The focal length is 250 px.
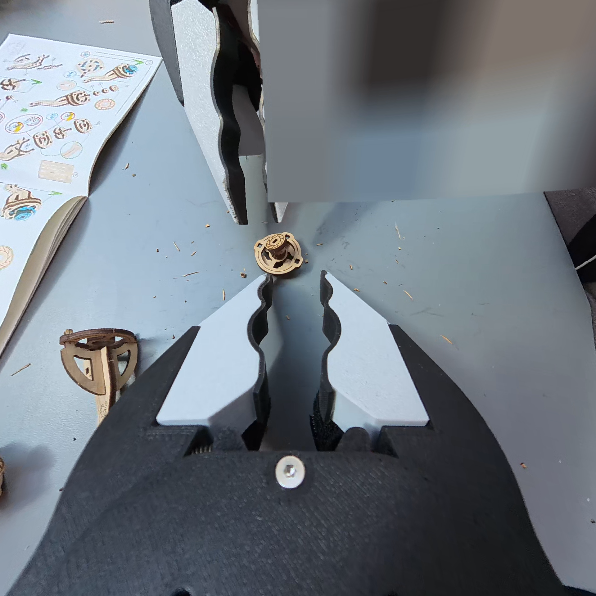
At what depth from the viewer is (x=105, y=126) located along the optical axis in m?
0.187

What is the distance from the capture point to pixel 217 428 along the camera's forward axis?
0.064 m

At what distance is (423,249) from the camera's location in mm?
170

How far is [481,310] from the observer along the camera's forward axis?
0.158m

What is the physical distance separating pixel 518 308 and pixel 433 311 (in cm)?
5.5

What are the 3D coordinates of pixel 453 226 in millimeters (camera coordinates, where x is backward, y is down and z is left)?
(-177, -51, -110)

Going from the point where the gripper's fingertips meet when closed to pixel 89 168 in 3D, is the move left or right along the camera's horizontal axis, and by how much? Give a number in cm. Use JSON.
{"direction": "left", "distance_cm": 14.6}

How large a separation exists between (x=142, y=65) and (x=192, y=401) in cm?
29.6

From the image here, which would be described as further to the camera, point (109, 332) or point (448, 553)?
point (109, 332)

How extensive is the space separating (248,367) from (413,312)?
119 mm

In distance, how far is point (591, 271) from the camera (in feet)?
0.533

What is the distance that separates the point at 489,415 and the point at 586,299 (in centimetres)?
10.5

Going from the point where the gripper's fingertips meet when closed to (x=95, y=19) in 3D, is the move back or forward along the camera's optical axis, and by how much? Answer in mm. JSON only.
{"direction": "forward", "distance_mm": 84}

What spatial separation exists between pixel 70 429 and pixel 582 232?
330 mm

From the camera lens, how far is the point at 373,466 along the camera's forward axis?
51 millimetres

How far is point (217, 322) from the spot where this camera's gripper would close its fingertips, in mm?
68

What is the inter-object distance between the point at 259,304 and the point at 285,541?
0.248 ft

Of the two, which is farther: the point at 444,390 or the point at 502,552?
the point at 444,390

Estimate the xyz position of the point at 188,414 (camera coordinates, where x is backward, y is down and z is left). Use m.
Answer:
(-0.065, 0.030, 0.028)

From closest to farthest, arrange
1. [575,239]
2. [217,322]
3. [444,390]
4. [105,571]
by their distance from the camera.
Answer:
[105,571], [444,390], [217,322], [575,239]

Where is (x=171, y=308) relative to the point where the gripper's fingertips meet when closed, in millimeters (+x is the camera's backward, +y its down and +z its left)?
(0, 21, 77)

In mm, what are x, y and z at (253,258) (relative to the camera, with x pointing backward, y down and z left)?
(-165, -26, 29)

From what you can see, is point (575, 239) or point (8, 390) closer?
point (8, 390)

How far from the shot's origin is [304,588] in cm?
3.7

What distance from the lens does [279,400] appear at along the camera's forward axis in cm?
13.9

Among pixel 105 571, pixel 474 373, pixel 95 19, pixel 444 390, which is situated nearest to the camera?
pixel 105 571

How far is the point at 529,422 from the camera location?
0.452 ft
